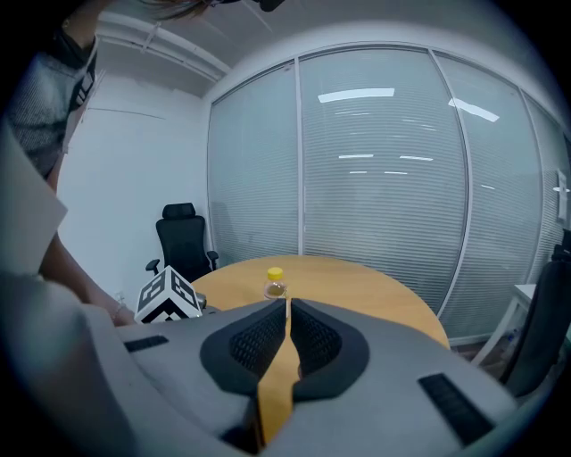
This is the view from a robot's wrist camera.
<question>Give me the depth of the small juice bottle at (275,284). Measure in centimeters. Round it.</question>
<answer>Approx. 33 centimeters</answer>
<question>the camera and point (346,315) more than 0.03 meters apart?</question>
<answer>Yes</answer>
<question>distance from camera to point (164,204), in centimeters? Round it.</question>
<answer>Approx. 111 centimeters</answer>
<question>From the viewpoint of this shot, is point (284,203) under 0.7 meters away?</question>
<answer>No</answer>
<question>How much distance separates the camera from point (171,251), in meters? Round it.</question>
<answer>Approx. 1.12 meters</answer>
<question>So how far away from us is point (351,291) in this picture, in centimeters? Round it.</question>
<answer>Approx. 49 centimeters</answer>
